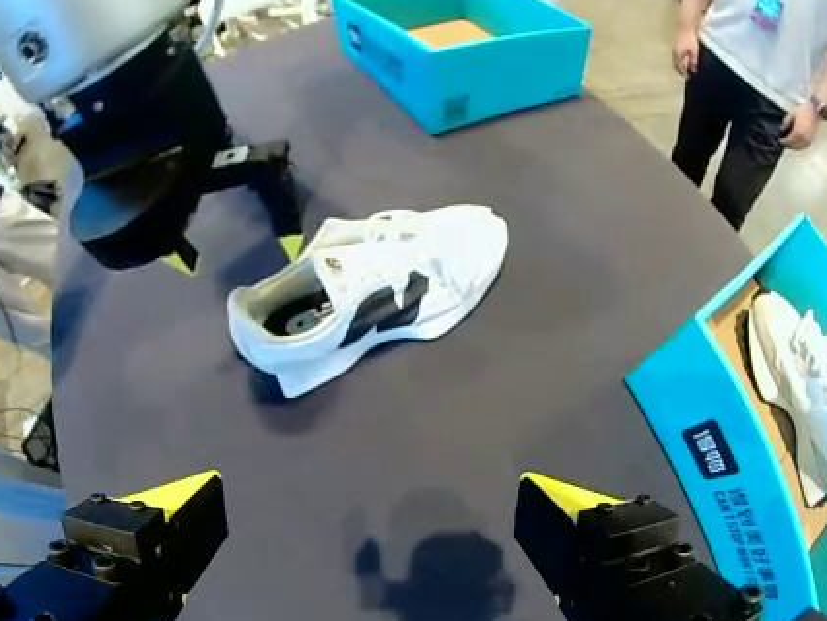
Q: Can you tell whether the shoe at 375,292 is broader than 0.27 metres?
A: nope
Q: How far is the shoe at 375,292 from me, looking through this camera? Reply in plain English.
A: The shoe at 375,292 lies at roughly 0.338 metres from the camera.
